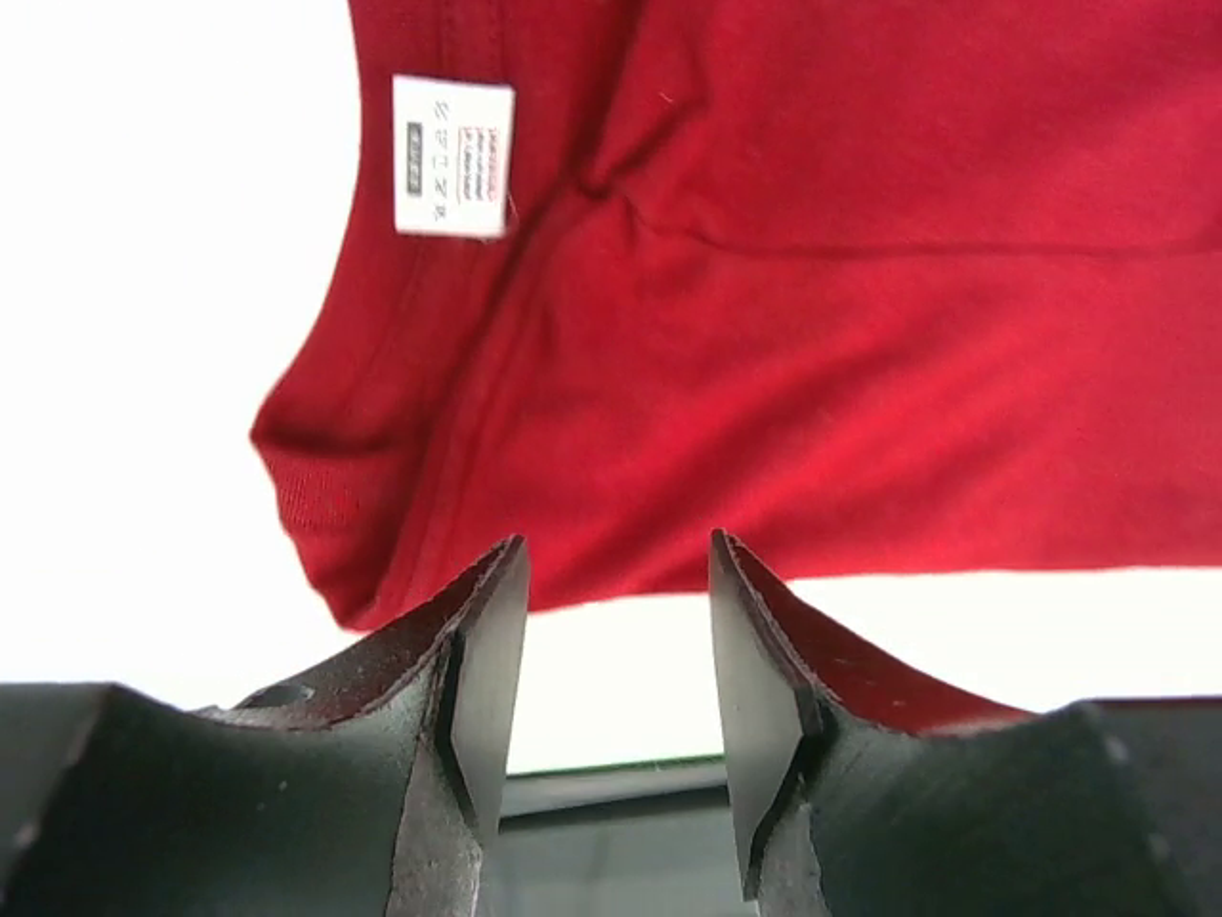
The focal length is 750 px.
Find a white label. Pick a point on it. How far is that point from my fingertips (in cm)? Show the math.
Where the fingertips would meet: pixel (613, 555), depth ≈ 14.9 cm
White label: pixel (451, 125), depth ≈ 14.0 cm
Ahead = object depth − fingertip depth = 14.0 − 14.9 = -0.9 cm
Right of the fingertips ≈ -3.0 cm
Down from the fingertips ≈ -8.2 cm
Distance = √(ahead² + right² + down²) = √((-0.9)² + (-3.0)² + (-8.2)²) = 8.8 cm
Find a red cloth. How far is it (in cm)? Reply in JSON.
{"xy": [850, 287], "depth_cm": 17.1}
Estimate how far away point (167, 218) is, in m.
0.137
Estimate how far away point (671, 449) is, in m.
0.183
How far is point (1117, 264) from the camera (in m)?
0.186
